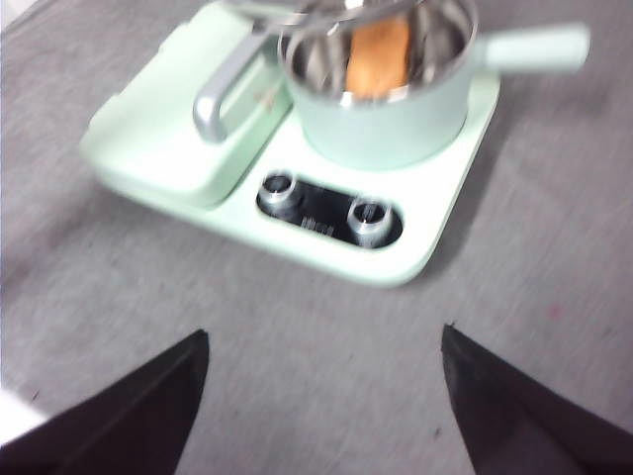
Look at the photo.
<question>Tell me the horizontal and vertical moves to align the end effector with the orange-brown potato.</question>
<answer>right by 4.2 cm / up by 7.8 cm</answer>
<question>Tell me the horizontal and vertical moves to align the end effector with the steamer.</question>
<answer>right by 4.3 cm / up by 2.5 cm</answer>
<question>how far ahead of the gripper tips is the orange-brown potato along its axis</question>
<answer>26.9 cm</answer>
